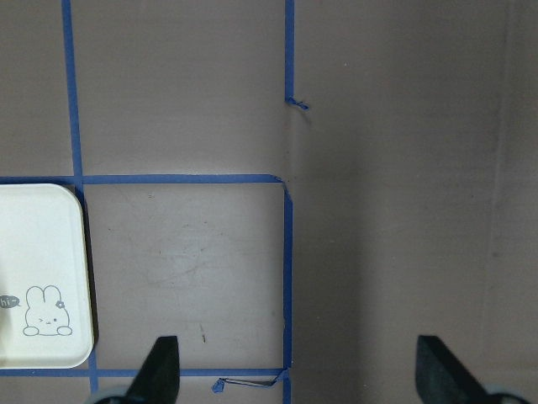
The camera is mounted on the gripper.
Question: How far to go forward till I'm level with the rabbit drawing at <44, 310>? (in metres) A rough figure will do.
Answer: around 0.30 metres

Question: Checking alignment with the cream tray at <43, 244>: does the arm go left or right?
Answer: left

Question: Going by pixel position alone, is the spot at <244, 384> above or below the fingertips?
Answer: below

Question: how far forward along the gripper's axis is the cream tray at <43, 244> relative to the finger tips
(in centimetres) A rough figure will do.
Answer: around 29 centimetres

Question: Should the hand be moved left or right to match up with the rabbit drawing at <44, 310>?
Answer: left

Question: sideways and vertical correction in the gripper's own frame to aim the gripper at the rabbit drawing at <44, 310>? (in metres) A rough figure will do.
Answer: 0.29 metres left, 0.11 metres down

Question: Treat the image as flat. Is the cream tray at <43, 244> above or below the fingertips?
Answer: above

